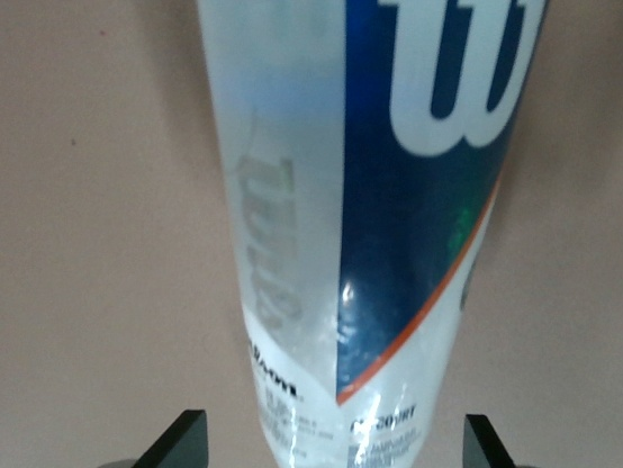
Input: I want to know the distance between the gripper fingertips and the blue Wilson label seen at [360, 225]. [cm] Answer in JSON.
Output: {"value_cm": 10.4}
